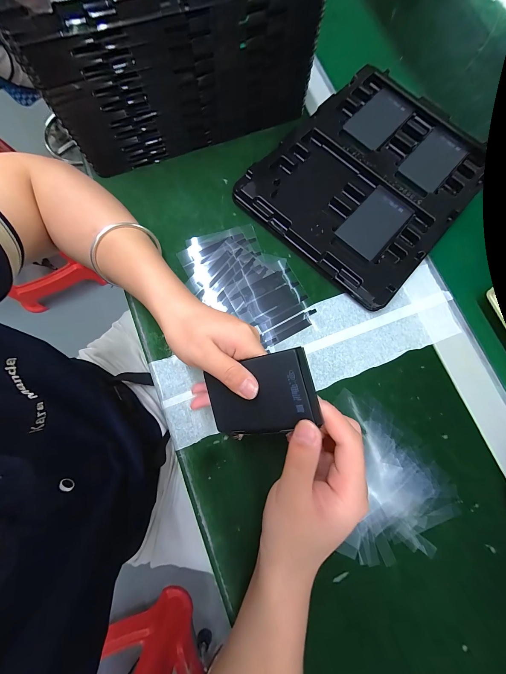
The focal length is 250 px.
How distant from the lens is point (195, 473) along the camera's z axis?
24.2cm

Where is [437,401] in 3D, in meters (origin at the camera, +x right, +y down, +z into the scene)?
(0.198, 0.070, 0.263)

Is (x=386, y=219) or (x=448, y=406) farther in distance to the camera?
(x=386, y=219)

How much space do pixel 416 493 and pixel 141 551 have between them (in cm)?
45.3

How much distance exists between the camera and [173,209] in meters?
0.294

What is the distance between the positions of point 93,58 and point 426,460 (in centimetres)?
47.4

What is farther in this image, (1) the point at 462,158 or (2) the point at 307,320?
(1) the point at 462,158

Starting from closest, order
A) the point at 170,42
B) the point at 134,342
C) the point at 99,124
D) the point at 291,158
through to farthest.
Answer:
the point at 170,42 → the point at 99,124 → the point at 291,158 → the point at 134,342

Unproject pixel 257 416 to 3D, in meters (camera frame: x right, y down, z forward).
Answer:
(0.004, 0.060, 0.186)

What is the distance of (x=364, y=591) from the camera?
22.4cm

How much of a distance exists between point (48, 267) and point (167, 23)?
91.2 centimetres

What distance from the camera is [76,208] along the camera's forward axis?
218mm

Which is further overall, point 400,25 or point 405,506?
point 400,25

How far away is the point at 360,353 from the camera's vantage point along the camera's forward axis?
0.890ft

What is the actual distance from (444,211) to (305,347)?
23.3 centimetres

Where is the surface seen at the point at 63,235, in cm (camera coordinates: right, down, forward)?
(-17.4, -9.3, 22.5)

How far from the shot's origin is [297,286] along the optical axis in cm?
28.4

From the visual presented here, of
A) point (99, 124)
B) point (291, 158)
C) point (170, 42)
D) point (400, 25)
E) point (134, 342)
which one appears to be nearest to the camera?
point (170, 42)

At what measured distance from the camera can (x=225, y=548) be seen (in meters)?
0.229

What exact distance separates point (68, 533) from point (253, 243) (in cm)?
31.6

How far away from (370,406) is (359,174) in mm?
279

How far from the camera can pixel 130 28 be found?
0.642 feet

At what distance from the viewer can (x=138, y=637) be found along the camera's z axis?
27.32 inches
